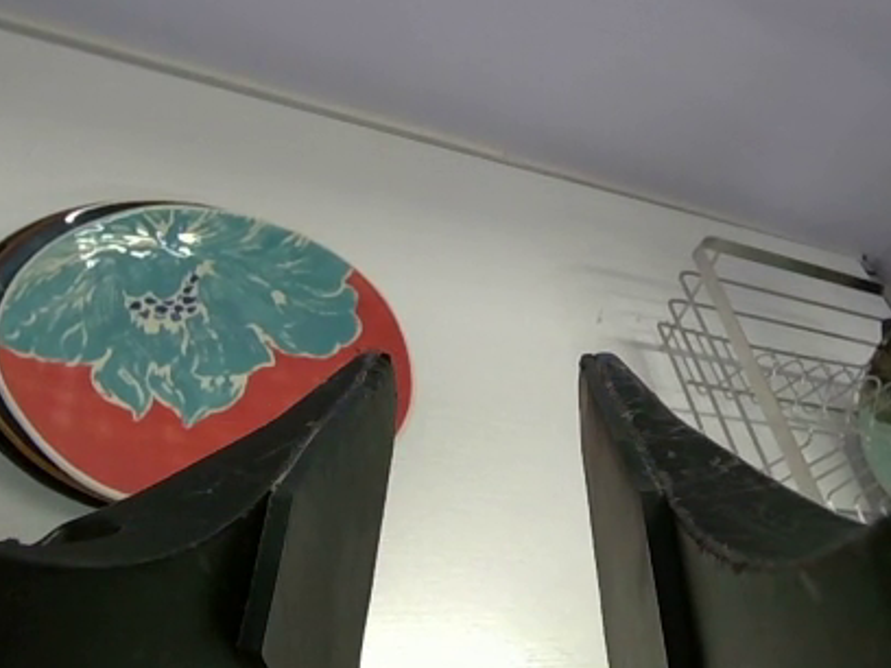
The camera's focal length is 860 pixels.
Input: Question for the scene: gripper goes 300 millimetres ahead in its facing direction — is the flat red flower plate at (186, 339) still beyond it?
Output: no
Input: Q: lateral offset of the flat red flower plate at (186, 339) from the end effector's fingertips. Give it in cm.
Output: left 17.7
